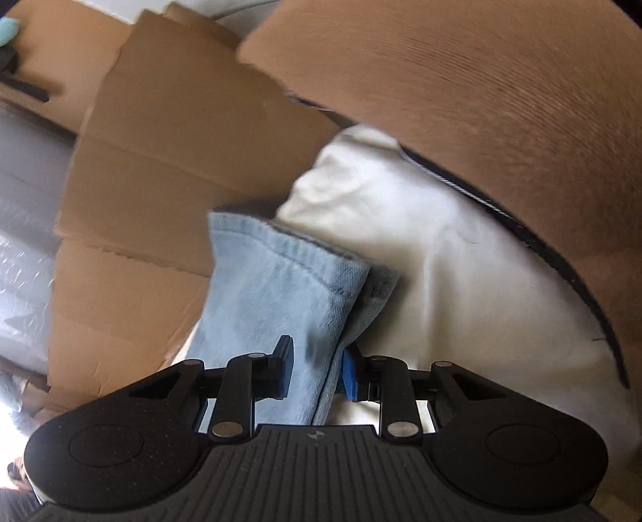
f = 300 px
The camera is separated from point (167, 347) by four hundred one millimetres.
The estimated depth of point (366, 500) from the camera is thirty-seven millimetres.
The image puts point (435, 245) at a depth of one hundred twenty-seven millimetres.
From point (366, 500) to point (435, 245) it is one hundred twelve millimetres.
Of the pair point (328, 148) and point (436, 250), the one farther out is point (328, 148).
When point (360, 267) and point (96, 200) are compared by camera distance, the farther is point (96, 200).
